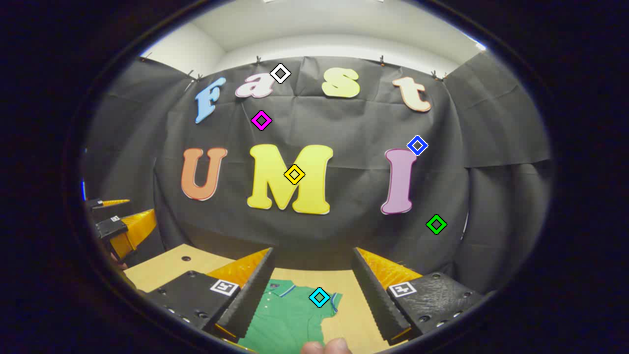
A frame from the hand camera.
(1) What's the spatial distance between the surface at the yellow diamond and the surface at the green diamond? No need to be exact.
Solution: 0.72 meters.
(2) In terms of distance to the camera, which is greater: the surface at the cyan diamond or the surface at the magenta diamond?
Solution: The surface at the magenta diamond.
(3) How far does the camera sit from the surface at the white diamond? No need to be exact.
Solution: 0.72 meters.
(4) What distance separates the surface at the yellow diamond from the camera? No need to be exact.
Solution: 0.63 meters.
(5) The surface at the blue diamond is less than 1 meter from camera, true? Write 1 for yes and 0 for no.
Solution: 1
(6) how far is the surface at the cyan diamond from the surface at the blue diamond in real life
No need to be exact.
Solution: 0.85 meters.
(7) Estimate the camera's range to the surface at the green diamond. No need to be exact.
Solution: 0.56 meters.
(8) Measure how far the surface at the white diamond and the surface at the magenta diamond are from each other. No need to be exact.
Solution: 0.41 meters.
